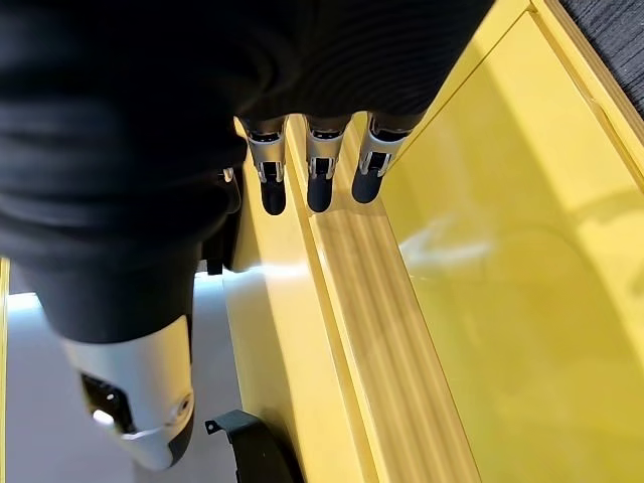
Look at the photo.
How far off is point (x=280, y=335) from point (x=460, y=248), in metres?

I'd say 0.326 metres.

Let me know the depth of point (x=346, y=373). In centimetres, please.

12.5 centimetres, roughly.

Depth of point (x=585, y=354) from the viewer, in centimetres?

The depth is 31.2 centimetres.

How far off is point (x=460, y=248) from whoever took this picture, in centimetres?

Its depth is about 42.3 centimetres.

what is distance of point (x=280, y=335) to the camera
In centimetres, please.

Roughly 18.9 centimetres.

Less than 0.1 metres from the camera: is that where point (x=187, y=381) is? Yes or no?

yes

